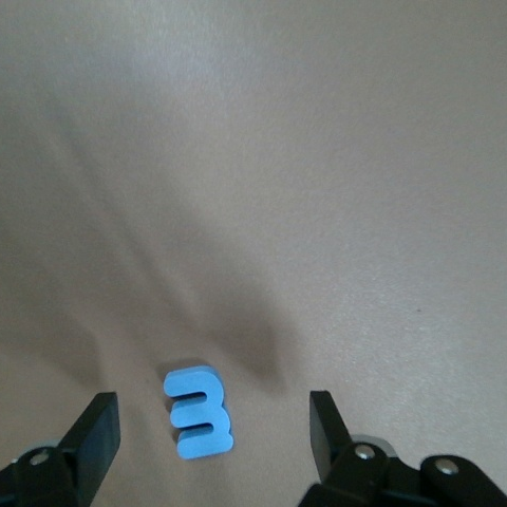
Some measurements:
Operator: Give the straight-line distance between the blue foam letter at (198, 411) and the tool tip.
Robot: 12 millimeters
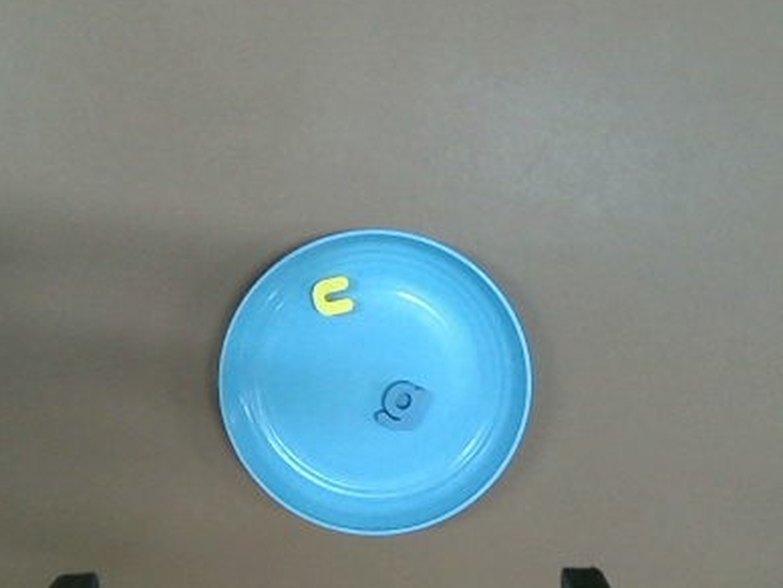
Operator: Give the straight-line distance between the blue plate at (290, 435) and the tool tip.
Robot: 354 millimeters
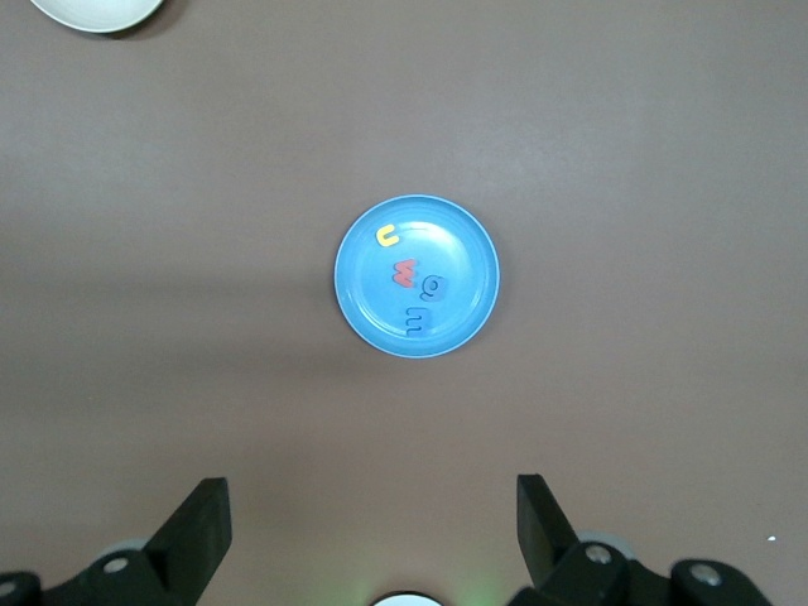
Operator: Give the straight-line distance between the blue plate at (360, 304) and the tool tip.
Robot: 448 millimeters
